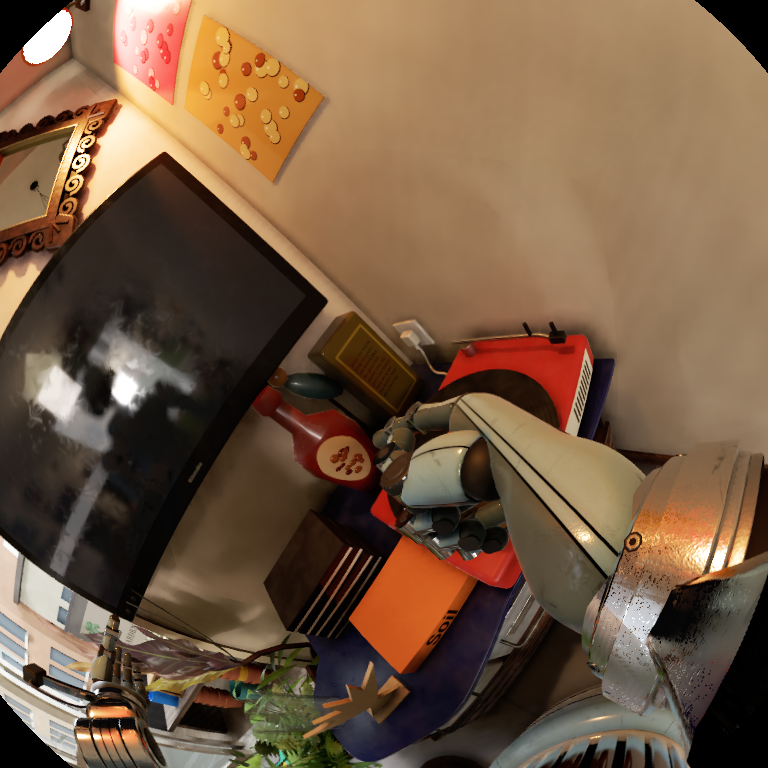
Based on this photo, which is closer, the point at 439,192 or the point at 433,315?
the point at 439,192

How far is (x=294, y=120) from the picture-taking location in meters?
0.334

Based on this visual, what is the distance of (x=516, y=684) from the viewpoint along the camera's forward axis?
1.397 ft

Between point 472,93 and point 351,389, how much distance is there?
607 mm

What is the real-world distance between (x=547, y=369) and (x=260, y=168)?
664mm

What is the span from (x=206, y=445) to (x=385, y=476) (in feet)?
1.475

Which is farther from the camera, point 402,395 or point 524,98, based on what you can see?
point 402,395

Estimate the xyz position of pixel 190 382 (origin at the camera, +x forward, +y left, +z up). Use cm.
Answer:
(43.8, 33.3, 0.3)

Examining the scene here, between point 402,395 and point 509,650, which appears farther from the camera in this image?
point 402,395

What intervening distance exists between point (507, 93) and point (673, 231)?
24.8 centimetres

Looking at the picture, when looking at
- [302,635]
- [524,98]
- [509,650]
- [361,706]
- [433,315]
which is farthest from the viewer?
[302,635]

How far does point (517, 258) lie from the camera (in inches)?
15.49

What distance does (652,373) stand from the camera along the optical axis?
38.3 cm

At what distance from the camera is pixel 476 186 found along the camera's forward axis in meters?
0.327

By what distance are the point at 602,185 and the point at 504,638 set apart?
652 millimetres

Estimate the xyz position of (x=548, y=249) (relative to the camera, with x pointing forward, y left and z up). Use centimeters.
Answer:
(34.7, -23.3, 19.0)

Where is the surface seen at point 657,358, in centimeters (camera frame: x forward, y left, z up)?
(35.3, -46.4, 4.3)

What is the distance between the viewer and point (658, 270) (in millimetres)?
251

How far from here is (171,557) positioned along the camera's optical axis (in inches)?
19.69

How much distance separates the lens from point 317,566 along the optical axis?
42.0 centimetres

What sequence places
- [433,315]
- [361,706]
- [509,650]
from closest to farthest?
1. [361,706]
2. [509,650]
3. [433,315]

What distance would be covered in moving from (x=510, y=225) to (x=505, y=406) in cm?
35.5

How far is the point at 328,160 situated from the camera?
15.56 inches
